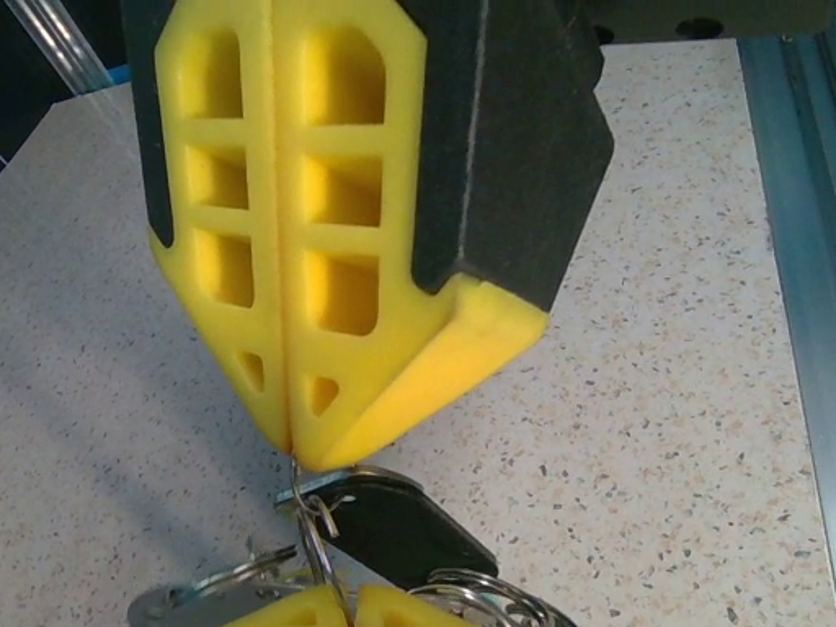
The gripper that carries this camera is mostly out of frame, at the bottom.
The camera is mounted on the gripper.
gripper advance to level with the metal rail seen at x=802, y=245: 22.5 cm
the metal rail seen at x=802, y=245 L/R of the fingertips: right
